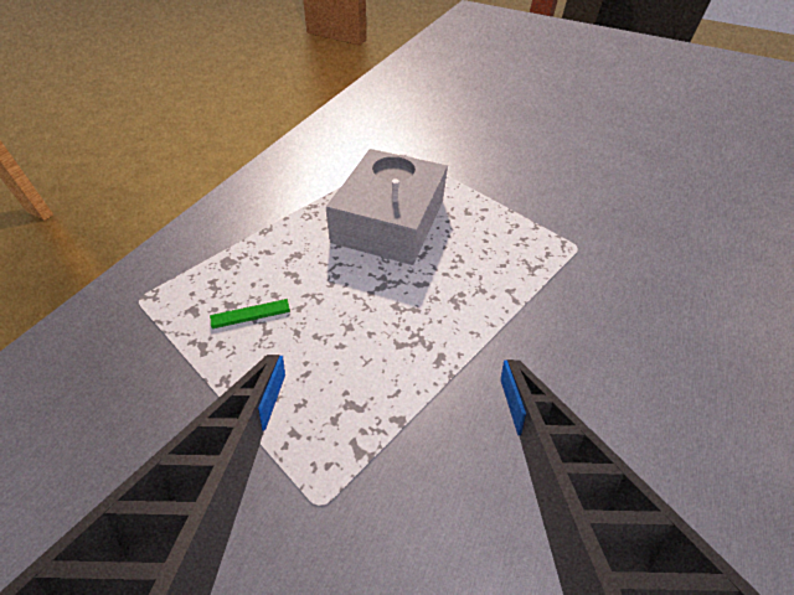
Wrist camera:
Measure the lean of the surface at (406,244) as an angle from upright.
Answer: roughly 0°
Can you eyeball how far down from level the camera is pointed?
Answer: roughly 50°
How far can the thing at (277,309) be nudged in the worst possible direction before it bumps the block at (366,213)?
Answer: roughly 87 mm
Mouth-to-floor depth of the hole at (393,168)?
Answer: roughly 9 mm
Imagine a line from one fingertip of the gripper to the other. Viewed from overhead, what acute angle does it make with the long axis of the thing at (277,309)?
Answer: roughly 19°
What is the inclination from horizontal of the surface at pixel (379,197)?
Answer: roughly 0°
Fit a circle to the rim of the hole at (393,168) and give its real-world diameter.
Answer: roughly 47 mm
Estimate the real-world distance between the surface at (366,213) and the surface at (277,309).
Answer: roughly 123 mm
